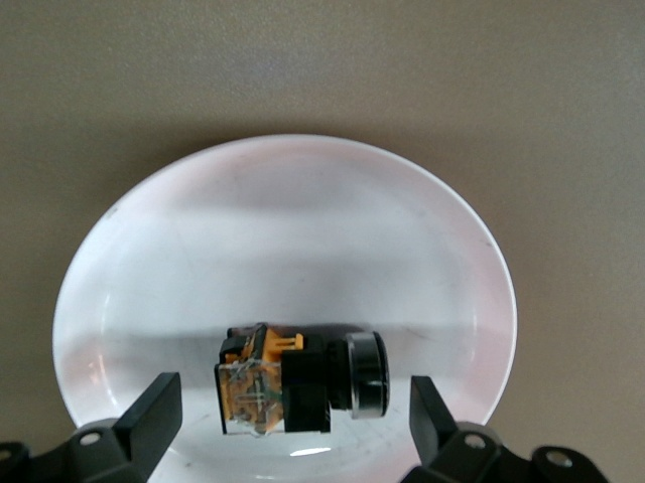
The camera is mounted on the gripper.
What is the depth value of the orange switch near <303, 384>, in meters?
0.149 meters or so.
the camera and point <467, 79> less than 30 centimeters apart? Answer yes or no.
Yes.
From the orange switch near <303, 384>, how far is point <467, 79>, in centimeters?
13.2 centimeters
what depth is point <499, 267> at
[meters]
0.155 meters, roughly.
